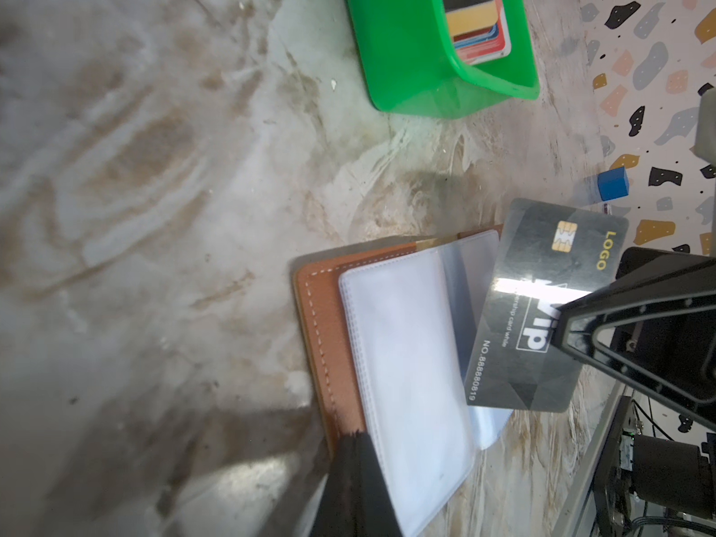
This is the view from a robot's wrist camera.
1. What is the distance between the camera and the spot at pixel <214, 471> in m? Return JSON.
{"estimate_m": 0.074}
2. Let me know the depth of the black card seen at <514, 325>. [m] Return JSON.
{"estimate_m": 0.130}
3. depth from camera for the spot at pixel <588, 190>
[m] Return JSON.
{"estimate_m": 0.408}
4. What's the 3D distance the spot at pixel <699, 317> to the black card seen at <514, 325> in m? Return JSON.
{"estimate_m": 0.079}
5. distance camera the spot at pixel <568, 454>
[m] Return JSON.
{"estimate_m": 0.247}
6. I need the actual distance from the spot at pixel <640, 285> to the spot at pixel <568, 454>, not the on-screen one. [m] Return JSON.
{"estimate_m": 0.186}
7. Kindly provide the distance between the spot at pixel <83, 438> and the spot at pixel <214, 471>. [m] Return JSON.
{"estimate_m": 0.029}
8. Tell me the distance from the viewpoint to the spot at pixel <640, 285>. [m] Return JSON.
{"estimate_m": 0.133}
